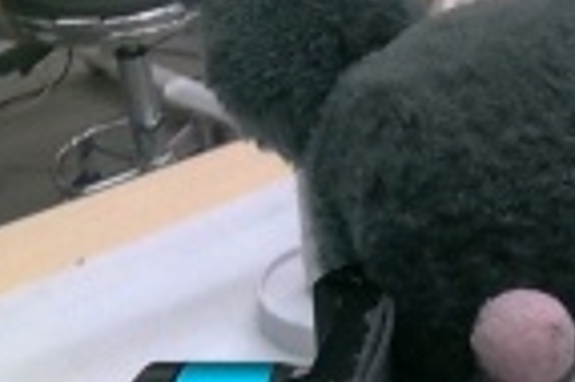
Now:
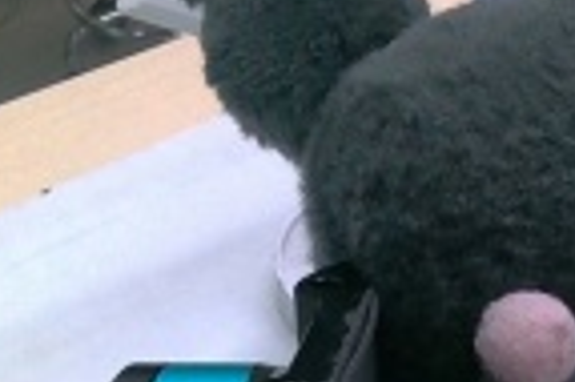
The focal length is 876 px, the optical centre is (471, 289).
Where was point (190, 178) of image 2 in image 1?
[194, 249]
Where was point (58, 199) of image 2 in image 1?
[94, 265]
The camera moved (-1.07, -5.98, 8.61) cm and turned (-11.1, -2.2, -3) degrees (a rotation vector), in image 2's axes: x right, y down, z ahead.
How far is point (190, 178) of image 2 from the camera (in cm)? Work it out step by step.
Same point in image 1: (194, 249)
Lens distortion: small
Corrected for the turn = (194, 249) rotated by (11.1, 2.2, 3) degrees = (230, 63)
Parallax in y = 63 - 178 = -115 px
Pixels from centre = 63 - 289 = -226 px
Depth = (focal length * move down - pixels from centre * move ahead) / parallax = (876 * (-5.98) - (-226) * 8.61) / (-115) = (-5238.48 - (-1945.86)) / (-115) = -3292.62 / (-115) = 28.6 cm
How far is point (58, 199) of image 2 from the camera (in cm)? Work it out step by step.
Same point in image 1: (94, 265)
Lens distortion: small
Corrected for the turn = (94, 265) rotated by (11.1, 2.2, 3) degrees = (130, 75)
Parallax in y = 75 - 199 = -124 px
Pixels from centre = 75 - 289 = -214 px
Depth = (focal length * move down - pixels from centre * move ahead) / parallax = (876 * (-5.98) - (-214) * 8.61) / (-124) = (-5238.48 - (-1842.54)) / (-124) = -3395.94 / (-124) = 27.4 cm
